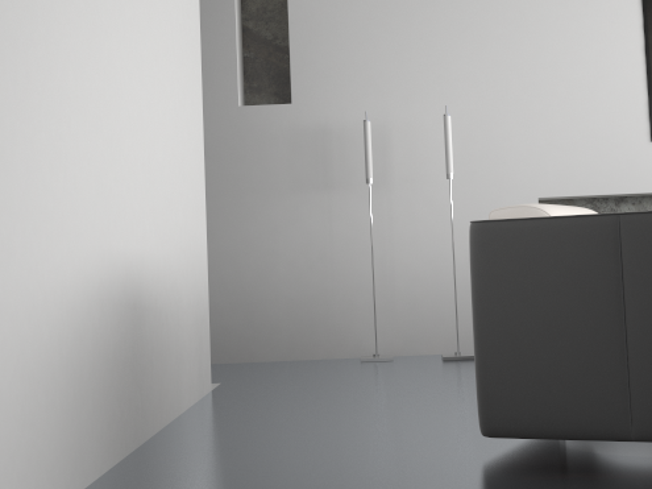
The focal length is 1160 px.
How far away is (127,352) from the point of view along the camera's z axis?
364 cm

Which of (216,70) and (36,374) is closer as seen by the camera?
(36,374)

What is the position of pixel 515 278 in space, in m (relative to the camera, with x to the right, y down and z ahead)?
(0.53, 0.09, 3.24)

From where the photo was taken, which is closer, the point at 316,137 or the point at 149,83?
the point at 149,83

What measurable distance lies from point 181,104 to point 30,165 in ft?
6.91

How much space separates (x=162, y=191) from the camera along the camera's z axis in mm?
4306

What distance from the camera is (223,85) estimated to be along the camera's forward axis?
6764 millimetres

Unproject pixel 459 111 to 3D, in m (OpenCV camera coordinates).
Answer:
(0.77, -0.77, 6.69)

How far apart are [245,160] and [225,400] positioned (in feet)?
7.01

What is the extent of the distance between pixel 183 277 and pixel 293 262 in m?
2.07

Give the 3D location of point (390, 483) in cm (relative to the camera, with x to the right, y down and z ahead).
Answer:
(16, 60, 297)

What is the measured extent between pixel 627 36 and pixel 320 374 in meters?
2.71

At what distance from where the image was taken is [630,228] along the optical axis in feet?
10.2

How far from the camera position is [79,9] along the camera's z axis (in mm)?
3177

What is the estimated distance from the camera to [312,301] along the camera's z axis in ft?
22.1

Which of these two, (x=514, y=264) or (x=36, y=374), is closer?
(x=36, y=374)

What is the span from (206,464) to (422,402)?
1.37 m

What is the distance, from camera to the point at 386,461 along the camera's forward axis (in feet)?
10.7

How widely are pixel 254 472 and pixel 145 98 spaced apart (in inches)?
57.8

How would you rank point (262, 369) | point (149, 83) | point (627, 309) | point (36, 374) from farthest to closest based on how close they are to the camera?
1. point (262, 369)
2. point (149, 83)
3. point (627, 309)
4. point (36, 374)

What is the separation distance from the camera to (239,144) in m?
6.76

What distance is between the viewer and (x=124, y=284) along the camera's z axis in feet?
11.9

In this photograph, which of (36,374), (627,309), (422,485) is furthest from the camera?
(627,309)
